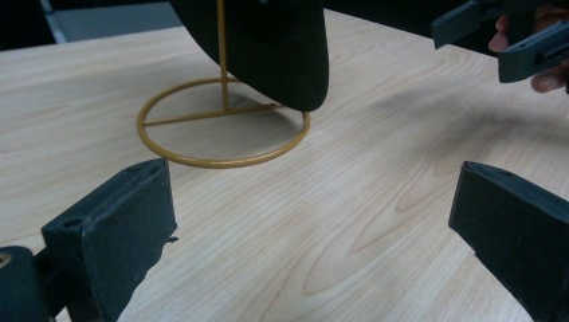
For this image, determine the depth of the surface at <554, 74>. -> 24.2 centimeters
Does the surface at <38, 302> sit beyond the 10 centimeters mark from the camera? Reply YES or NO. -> NO
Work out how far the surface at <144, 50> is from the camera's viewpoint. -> 40.8 centimeters
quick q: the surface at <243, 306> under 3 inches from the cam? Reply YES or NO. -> NO
